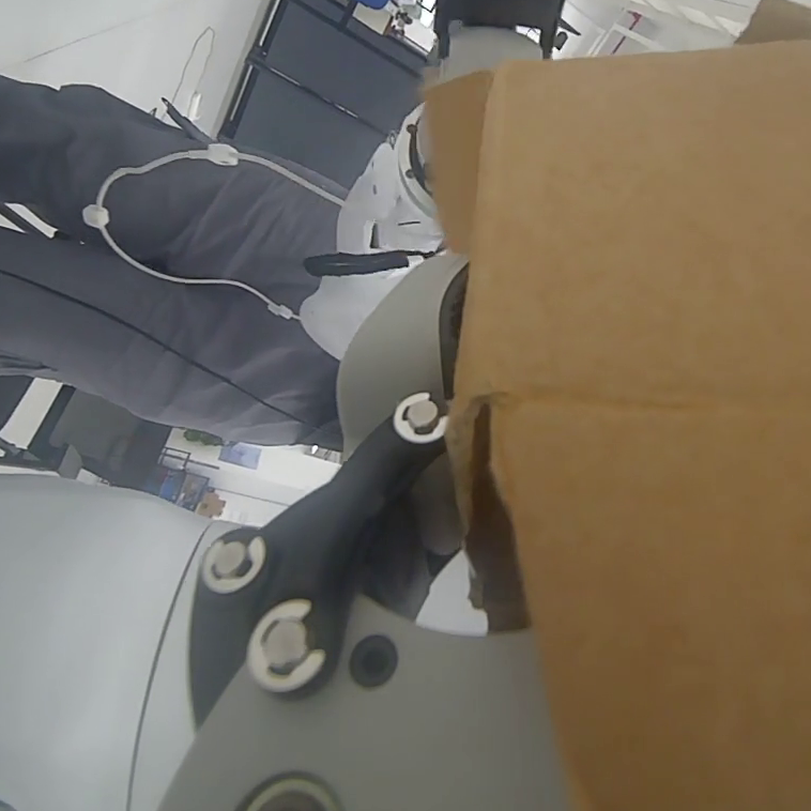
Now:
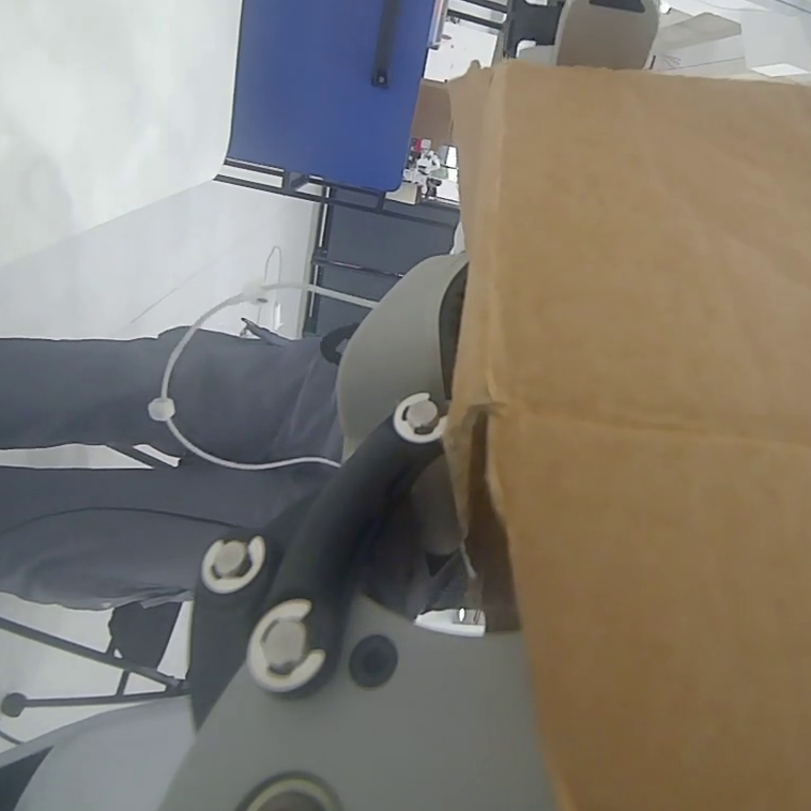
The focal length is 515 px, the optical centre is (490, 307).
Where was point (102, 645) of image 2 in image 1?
out of view
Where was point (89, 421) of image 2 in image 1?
out of view
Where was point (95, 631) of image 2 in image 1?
out of view
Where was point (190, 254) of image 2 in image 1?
[109, 3]
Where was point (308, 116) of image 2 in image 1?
out of view
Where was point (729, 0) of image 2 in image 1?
out of view
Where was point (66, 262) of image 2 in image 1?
out of view
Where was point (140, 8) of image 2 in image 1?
out of view
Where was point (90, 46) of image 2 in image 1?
out of view
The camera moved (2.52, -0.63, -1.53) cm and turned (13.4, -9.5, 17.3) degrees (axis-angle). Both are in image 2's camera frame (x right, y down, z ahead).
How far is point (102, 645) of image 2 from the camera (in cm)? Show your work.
Same point in image 1: out of view, so can't triangulate
Depth by eye ~ 125.1 cm
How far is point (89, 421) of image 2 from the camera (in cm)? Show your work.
Same point in image 1: out of view, so can't triangulate
Depth by eye ~ 78.5 cm
